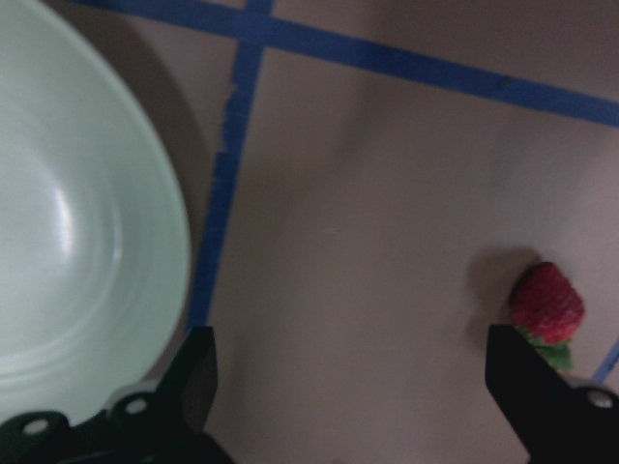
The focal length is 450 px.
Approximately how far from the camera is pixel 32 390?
0.200 m

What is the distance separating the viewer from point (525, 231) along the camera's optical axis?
0.212 metres

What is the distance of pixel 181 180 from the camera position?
176 millimetres

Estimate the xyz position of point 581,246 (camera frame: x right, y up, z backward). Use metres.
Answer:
(0.130, -0.008, -0.221)

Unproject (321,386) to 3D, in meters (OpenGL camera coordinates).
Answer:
(0.002, -0.082, -0.238)

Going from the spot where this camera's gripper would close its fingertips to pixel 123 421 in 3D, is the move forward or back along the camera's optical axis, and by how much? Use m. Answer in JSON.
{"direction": "back", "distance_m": 0.066}

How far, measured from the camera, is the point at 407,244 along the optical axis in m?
0.205

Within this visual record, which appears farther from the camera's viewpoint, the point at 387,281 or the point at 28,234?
the point at 387,281

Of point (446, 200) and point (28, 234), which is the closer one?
point (28, 234)

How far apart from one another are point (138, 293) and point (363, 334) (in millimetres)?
108

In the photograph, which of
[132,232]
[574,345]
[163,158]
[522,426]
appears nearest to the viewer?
[522,426]

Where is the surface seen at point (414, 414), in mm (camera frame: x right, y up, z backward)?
(56, -106, -260)

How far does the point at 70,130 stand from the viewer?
15.5 cm

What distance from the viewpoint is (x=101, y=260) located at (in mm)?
180

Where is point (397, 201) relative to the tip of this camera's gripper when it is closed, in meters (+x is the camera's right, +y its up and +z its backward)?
(0.023, 0.051, -0.035)

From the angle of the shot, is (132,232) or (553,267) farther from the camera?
(553,267)

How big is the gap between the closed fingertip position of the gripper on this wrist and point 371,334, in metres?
0.071

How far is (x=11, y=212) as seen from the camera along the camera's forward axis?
0.550ft

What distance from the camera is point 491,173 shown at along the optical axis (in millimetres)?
195

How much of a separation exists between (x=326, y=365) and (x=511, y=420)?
0.118 meters

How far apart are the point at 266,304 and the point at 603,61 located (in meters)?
0.173

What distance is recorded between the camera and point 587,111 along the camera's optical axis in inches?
7.40

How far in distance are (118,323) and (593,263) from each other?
0.744 ft

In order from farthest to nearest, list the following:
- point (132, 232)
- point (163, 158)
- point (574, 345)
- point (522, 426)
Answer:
point (574, 345) > point (132, 232) > point (163, 158) > point (522, 426)

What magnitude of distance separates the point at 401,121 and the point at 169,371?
0.124m

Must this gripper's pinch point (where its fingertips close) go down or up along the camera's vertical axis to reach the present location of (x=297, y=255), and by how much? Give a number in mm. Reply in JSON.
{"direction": "up", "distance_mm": 27}

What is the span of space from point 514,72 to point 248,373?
7.15 inches
